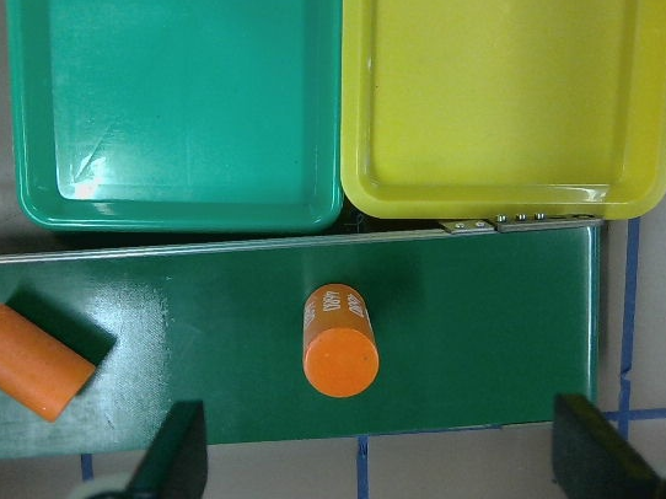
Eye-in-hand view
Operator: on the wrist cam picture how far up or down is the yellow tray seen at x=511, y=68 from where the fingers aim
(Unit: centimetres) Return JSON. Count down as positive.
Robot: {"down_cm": -13.4}
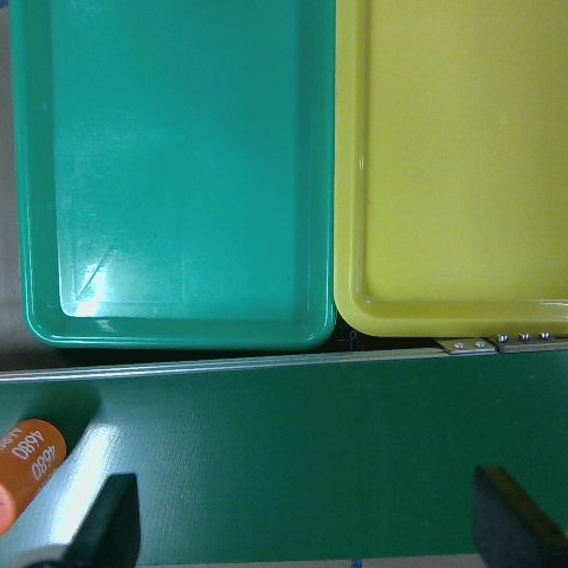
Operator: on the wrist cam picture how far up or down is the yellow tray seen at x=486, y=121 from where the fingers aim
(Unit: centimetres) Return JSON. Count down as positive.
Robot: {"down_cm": -15.4}
